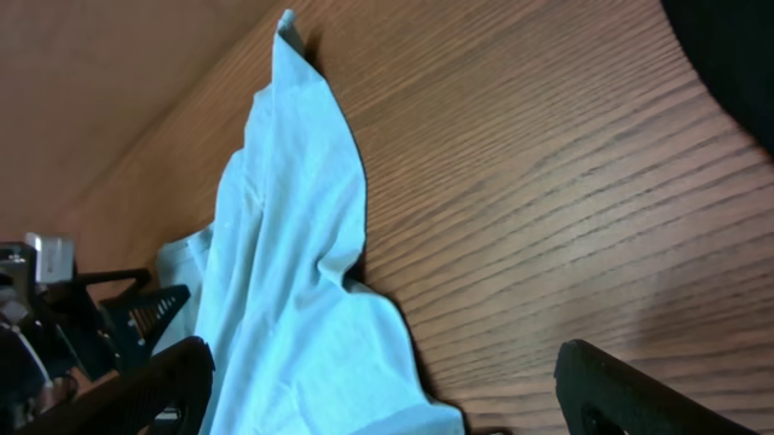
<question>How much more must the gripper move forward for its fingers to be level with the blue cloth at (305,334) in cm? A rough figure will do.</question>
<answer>18 cm.</answer>
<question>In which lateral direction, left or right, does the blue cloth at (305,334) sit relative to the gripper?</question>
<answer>Left.</answer>
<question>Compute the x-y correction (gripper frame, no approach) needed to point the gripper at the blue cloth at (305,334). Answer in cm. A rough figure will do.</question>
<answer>Left by 7 cm, then down by 15 cm.</answer>
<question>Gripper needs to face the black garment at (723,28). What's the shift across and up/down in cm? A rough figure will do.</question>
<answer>Right by 16 cm, then up by 8 cm.</answer>
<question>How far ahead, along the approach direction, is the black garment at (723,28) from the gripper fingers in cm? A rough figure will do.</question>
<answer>14 cm.</answer>
